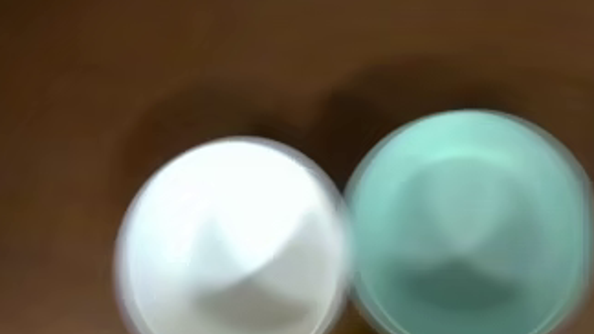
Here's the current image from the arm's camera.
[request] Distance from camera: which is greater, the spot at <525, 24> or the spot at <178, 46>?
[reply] the spot at <178, 46>
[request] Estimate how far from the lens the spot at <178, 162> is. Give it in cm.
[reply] approximately 32.6 cm
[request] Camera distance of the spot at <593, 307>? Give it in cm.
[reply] approximately 30.6 cm
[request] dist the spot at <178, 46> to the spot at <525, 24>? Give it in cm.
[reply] approximately 21.5 cm
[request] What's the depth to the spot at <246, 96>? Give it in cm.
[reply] approximately 37.5 cm
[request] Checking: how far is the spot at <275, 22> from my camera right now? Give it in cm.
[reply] approximately 37.6 cm
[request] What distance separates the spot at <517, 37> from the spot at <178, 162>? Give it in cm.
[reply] approximately 20.4 cm
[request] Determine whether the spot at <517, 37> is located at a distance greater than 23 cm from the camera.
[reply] yes
